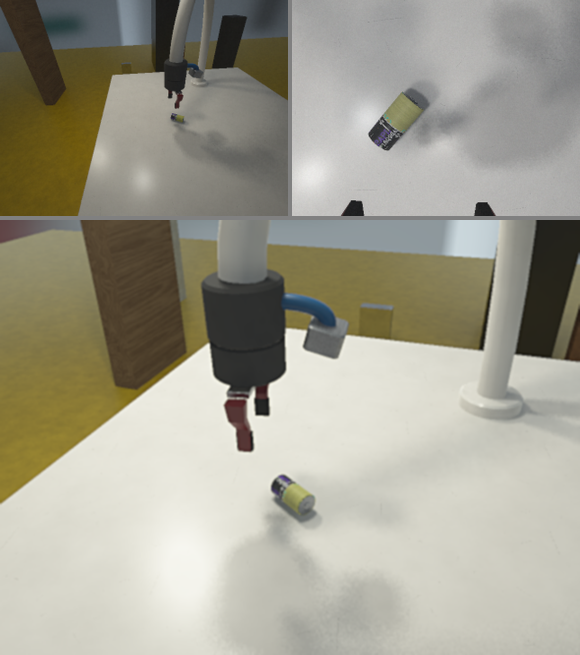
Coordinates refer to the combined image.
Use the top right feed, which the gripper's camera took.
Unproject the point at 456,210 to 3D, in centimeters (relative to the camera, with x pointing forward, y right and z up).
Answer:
(21.7, 2.5, -11.6)

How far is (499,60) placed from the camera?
0.201 m

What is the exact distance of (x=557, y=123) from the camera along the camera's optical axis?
8.36 inches

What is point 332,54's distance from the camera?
190 mm

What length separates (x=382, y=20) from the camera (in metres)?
0.189

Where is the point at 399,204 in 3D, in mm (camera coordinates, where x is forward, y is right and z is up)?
(212, -40, -107)

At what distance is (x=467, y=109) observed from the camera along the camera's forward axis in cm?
20.4

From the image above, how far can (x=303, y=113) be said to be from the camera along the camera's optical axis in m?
0.194

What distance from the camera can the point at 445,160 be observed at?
20.9 centimetres

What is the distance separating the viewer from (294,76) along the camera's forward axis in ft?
0.618

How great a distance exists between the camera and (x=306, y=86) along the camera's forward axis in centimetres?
19.1

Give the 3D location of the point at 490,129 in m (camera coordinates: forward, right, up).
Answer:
(0.208, 0.056, -0.021)
